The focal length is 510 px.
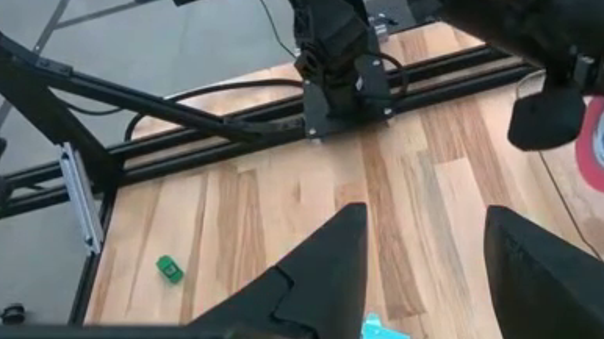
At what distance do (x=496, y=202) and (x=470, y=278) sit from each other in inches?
3.93

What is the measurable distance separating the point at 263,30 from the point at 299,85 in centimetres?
178.3

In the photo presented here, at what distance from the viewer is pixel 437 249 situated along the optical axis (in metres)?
0.553

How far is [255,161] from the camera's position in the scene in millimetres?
735

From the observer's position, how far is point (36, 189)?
861 millimetres

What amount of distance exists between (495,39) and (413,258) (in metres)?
0.267

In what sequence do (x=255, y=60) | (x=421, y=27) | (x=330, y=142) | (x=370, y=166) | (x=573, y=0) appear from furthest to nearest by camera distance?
(x=255, y=60) > (x=421, y=27) > (x=330, y=142) > (x=370, y=166) > (x=573, y=0)

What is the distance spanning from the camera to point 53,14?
3.333m

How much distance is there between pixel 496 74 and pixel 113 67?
240.9cm

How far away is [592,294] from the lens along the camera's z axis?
0.062m

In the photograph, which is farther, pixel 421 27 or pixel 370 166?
pixel 421 27

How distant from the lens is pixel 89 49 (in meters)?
2.911

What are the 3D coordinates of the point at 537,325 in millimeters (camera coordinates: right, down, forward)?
(36, 24, 75)

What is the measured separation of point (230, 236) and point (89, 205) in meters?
0.211

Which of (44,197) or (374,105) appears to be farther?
(44,197)

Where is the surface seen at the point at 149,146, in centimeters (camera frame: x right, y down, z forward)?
(-22.5, -3.7, 80.5)

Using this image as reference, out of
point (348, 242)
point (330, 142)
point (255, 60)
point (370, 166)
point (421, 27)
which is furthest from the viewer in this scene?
point (255, 60)

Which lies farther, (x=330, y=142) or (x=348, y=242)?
(x=330, y=142)

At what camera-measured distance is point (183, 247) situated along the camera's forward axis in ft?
2.239

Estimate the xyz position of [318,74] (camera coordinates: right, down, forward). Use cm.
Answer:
(2.3, -12.3, 65.2)

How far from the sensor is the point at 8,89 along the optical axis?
64.3 centimetres

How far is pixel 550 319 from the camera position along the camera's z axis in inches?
2.77

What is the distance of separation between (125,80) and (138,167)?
1.953 meters
